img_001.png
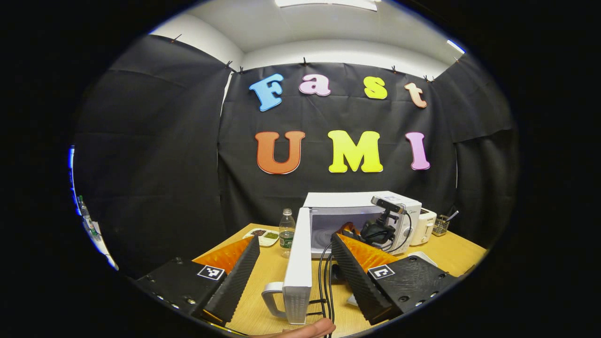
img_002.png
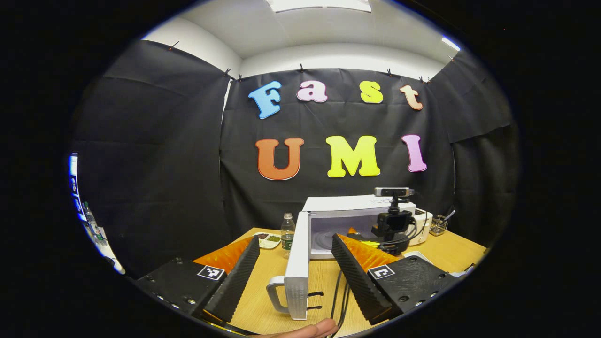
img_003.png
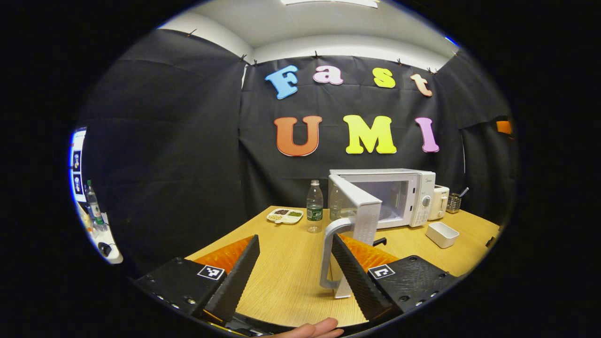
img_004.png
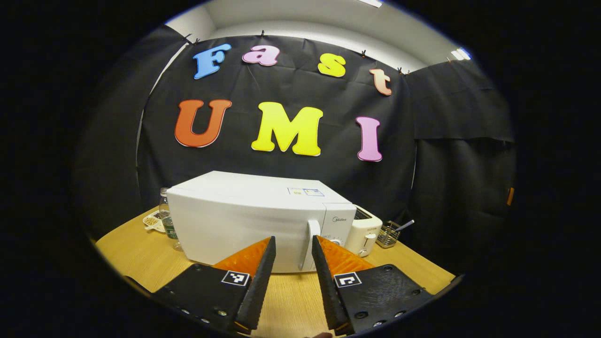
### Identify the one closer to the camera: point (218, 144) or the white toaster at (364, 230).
white toaster at (364, 230)

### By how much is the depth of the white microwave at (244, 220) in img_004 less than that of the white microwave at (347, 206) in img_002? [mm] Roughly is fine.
216

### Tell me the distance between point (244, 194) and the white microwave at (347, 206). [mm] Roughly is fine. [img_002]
646

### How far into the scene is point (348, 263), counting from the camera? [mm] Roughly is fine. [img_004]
85

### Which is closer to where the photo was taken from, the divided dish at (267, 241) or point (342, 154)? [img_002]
divided dish at (267, 241)

